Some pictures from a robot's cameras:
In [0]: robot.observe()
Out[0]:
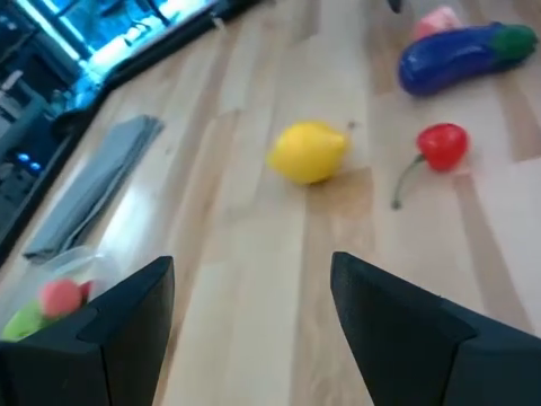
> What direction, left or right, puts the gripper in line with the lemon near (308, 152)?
right
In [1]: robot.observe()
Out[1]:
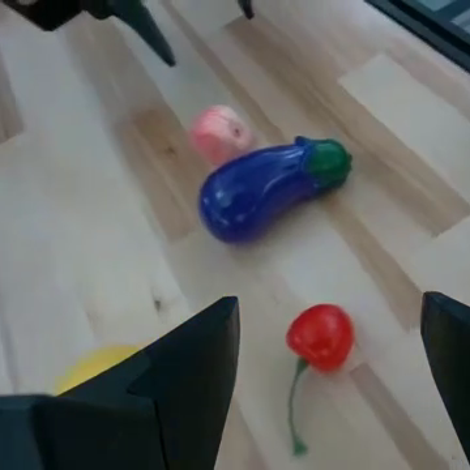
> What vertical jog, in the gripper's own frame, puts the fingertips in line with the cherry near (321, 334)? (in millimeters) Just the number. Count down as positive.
+34
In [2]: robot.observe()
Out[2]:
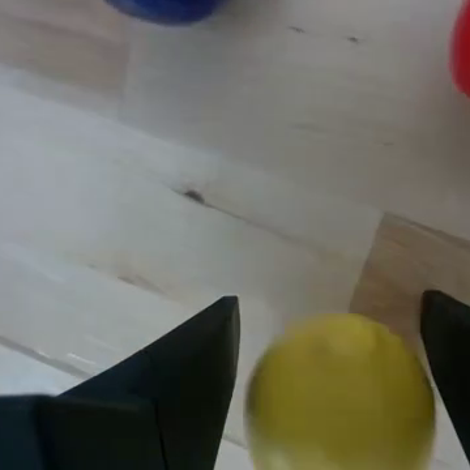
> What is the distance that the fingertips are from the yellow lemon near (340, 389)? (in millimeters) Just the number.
32
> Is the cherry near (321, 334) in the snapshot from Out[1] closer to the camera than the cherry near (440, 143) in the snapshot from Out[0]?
yes
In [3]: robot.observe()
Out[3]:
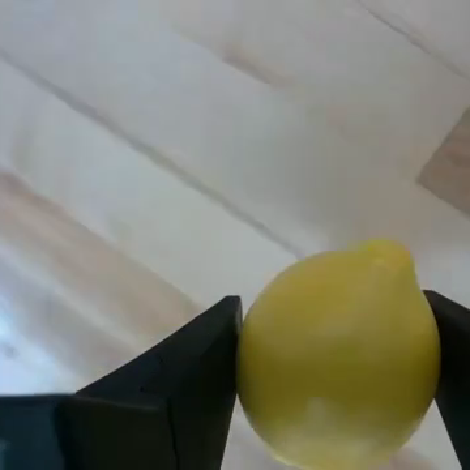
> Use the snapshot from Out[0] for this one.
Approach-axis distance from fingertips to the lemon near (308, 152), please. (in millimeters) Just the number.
151
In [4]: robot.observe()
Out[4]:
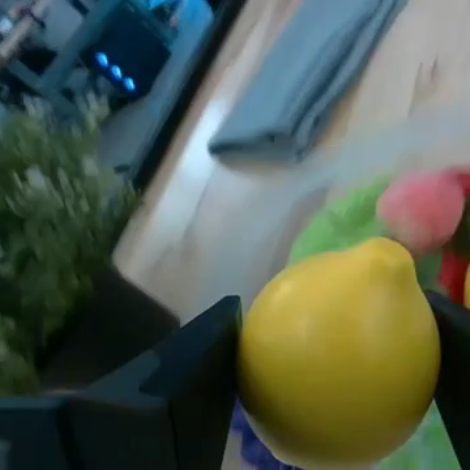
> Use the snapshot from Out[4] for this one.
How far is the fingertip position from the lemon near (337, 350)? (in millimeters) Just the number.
32
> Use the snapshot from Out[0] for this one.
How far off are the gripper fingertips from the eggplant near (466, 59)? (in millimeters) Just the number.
224
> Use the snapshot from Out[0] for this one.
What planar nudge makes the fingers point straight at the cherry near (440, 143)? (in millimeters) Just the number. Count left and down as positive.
(-117, -18)
